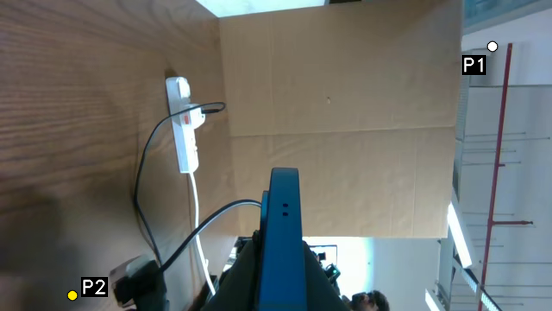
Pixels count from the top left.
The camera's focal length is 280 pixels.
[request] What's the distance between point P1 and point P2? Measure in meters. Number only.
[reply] 3.184
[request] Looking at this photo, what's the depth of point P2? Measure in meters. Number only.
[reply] 0.328
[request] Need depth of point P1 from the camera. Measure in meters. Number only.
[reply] 2.426
